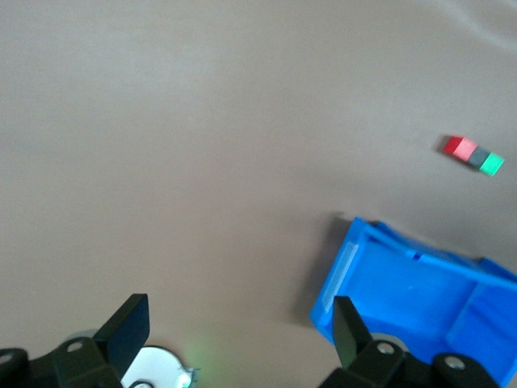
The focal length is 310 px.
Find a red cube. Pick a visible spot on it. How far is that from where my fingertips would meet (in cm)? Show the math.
Where the fingertips would meet: pixel (241, 315), depth ≈ 16.4 cm
Red cube: pixel (460, 147), depth ≈ 59.4 cm
Forward = object depth − fingertip depth = 59.4 − 16.4 = 43.0 cm
Right of the fingertips ≈ 39.3 cm
Down from the fingertips ≈ -15.8 cm
Distance = √(forward² + right² + down²) = √(43.0² + 39.3² + (-15.8)²) = 60.4 cm
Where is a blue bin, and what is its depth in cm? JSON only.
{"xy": [442, 301], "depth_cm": 71.3}
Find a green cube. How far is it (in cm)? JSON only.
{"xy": [494, 161], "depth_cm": 60.1}
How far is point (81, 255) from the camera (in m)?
0.656
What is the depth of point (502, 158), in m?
0.635
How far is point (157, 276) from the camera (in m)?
0.675
